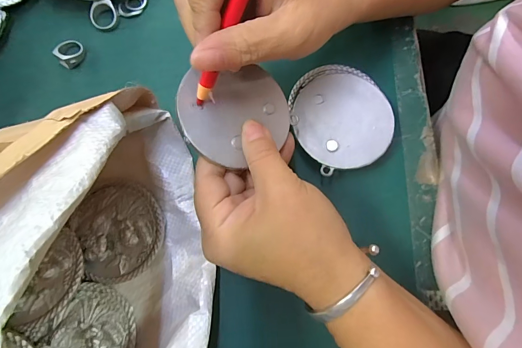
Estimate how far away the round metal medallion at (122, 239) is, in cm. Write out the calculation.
Edges: (116, 182), (116, 283)
Actual size ≈ 7.5 cm
Apparent size = 283 − 182 = 101 px
Focal length ≈ 340 px
Distance from the camera = focal length × actual size ÷ apparent size = 340 × 7.5 ÷ 101 = 25.2 cm
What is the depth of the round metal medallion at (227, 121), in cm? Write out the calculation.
Edges: (177, 117), (290, 117)
Actual size ≈ 7.1 cm
Apparent size = 290 − 177 = 113 px
Distance from the camera = focal length × actual size ÷ apparent size = 340 × 7.1 ÷ 113 = 21.4 cm
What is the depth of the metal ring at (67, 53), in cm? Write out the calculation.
Edges: (59, 62), (82, 44)
Actual size ≈ 2.6 cm
Apparent size = √((82 − 59)² + (62 − 44)²) = 29 px
Distance from the camera = focal length × actual size ÷ apparent size = 340 × 2.6 ÷ 29 = 30.5 cm
